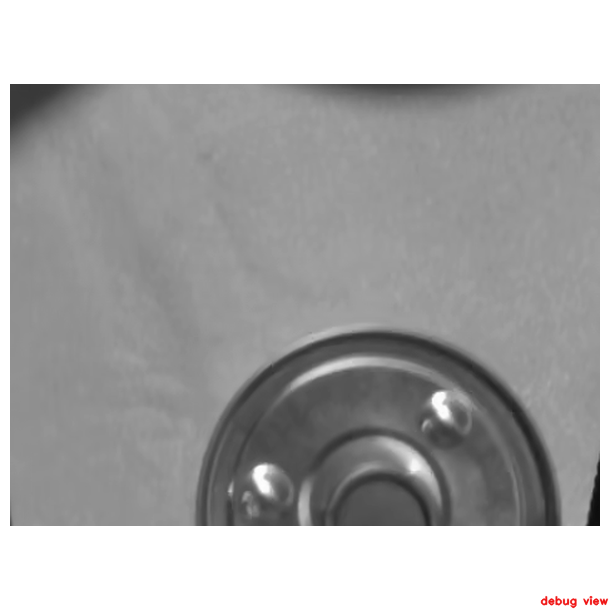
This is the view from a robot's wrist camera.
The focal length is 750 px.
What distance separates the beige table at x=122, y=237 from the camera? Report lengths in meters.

0.176 m

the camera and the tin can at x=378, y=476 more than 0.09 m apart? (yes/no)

yes

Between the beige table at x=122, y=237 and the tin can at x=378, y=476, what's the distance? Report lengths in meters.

0.083 m

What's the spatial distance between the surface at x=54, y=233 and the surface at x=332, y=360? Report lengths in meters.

0.076 m

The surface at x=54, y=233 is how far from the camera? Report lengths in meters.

0.174 m

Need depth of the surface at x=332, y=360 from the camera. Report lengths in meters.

0.142 m

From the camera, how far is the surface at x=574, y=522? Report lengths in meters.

0.172 m

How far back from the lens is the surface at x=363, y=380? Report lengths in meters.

0.141 m

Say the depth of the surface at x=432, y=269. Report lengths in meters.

0.181 m

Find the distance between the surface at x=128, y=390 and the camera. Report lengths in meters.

0.168 m

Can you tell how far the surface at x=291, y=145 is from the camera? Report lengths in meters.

0.185 m

